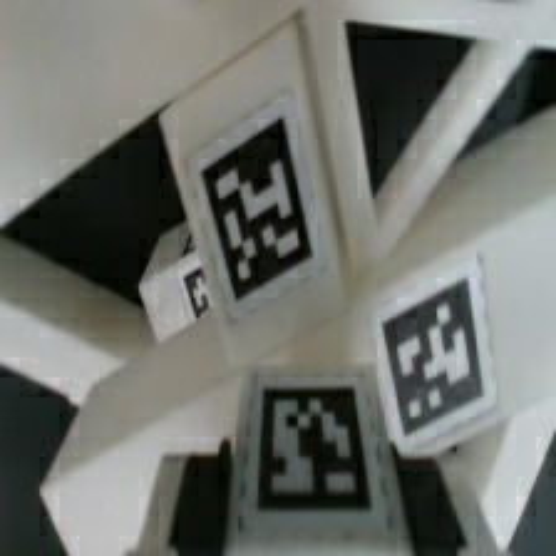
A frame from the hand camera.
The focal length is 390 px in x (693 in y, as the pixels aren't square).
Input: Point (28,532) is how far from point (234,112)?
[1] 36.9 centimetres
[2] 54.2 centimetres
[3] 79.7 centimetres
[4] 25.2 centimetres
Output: [4] 25.2 centimetres
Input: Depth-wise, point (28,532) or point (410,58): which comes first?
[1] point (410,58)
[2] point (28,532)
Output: [1] point (410,58)
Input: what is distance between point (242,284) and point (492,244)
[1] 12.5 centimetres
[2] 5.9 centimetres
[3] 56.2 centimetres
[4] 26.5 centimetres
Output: [2] 5.9 centimetres
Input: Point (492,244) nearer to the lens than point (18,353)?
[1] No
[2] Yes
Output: [2] Yes
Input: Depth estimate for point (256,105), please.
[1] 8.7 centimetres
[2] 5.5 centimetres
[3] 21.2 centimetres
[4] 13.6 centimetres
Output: [1] 8.7 centimetres
